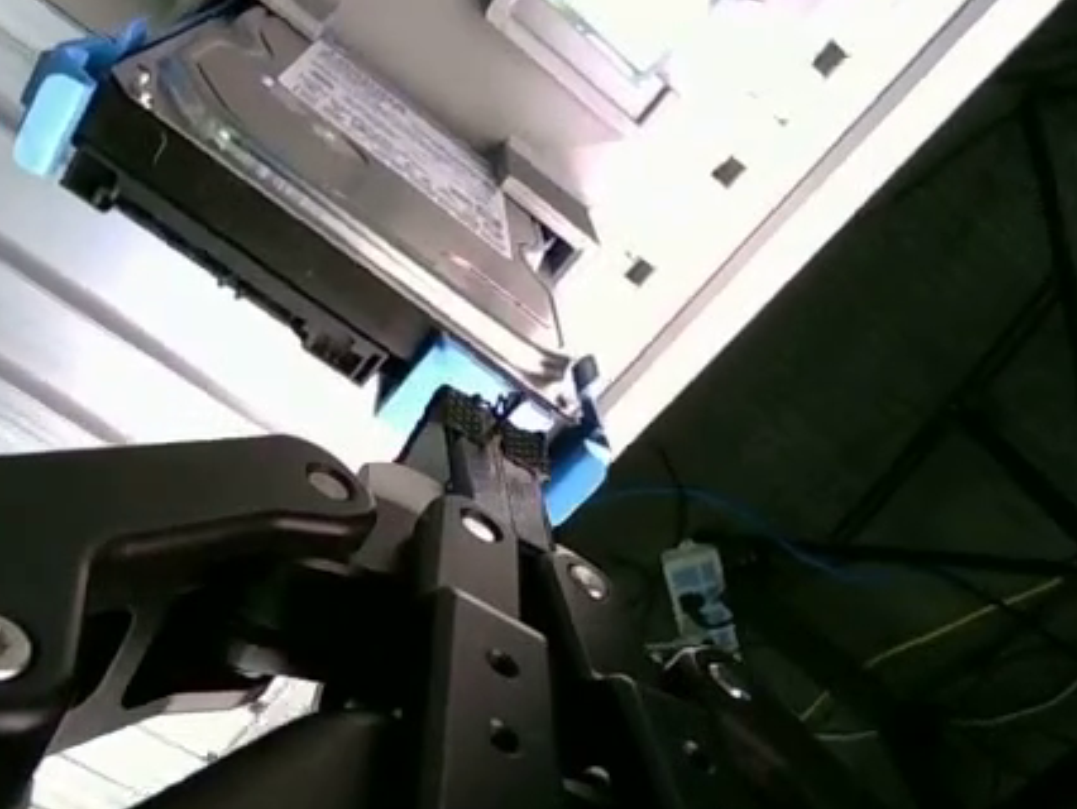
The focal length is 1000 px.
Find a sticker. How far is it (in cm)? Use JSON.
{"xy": [327, 82], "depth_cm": 22.7}
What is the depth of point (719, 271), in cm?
31.9
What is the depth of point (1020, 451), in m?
1.175
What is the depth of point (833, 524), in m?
1.267
